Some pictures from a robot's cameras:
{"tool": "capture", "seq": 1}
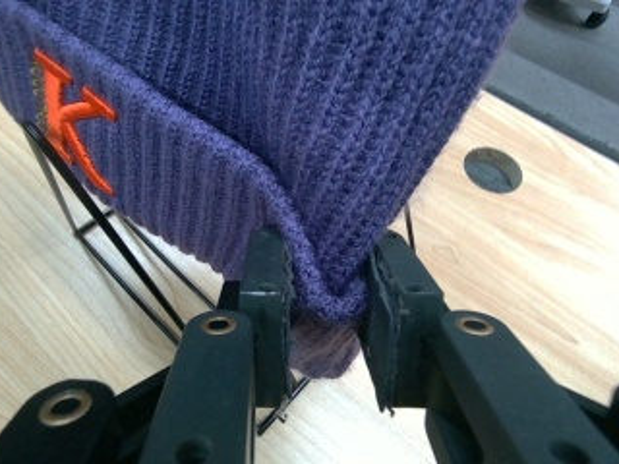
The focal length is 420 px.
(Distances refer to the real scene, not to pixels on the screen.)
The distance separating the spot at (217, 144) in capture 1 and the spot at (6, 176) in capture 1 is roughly 307 millimeters.
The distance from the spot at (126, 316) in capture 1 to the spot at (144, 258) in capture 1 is 43 millimeters.
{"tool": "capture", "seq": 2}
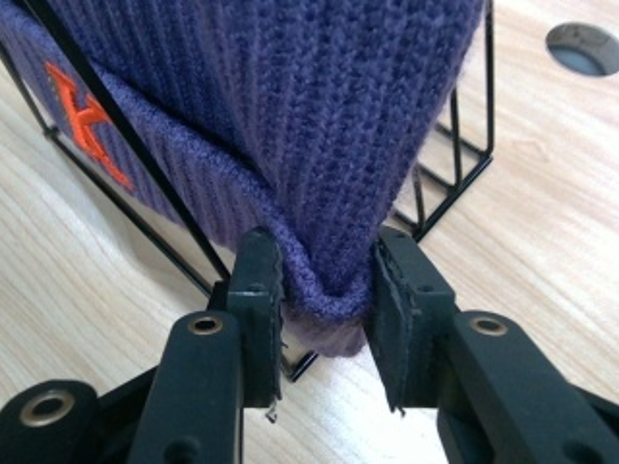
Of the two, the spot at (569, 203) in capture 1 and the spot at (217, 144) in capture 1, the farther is the spot at (569, 203) in capture 1.
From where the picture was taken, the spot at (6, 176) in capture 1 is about 316 millimeters away.
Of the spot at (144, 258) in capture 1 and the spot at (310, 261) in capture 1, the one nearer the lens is the spot at (310, 261) in capture 1.
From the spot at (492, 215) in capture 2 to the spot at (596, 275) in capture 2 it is 55 millimeters.
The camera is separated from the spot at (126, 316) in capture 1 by 271 millimeters.
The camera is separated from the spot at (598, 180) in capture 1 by 368 millimeters.
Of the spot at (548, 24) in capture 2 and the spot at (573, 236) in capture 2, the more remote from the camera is the spot at (548, 24) in capture 2.
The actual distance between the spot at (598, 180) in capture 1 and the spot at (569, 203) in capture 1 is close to 42 millimeters.
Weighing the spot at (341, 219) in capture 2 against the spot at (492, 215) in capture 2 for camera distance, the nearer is the spot at (341, 219) in capture 2.
